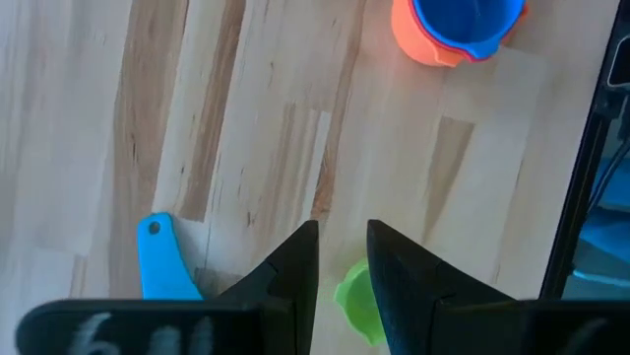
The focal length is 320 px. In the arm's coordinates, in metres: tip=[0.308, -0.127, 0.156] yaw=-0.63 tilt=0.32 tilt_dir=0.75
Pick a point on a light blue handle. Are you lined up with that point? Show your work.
Light blue handle: at (161, 265)
Where the gripper would land: (317, 194)
Error right in the image ~ -0.124 m
Error up in the image ~ -0.054 m
Image right, in the arm's axes = (cos(yaw), sin(yaw)) = (cos(-0.63), sin(-0.63)) = (0.808, -0.589)
Image up, in the arm's axes = (-sin(yaw), cos(yaw)) = (0.589, 0.808)
Move = error right * image right + error up * image up = -0.124 * (0.808, -0.589) + (-0.054) * (0.589, 0.808) = (-0.132, 0.029) m
Goal = tip + move = (0.308, -0.127) + (-0.132, 0.029) = (0.176, -0.098) m
Distance to move = sqrt((-0.132)**2 + 0.029**2) = 0.135 m
Lined up (within 0.02 m)? 0.135 >= 0.02, so no
